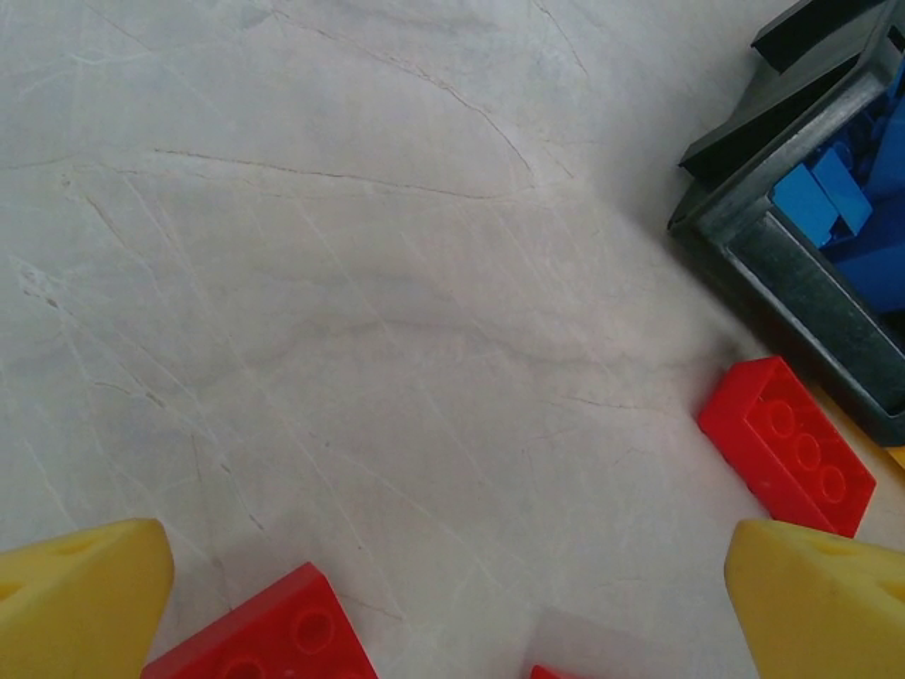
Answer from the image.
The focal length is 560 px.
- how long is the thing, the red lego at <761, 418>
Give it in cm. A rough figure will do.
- Approx. 7cm
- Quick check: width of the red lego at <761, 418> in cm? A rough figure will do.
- Approx. 4cm
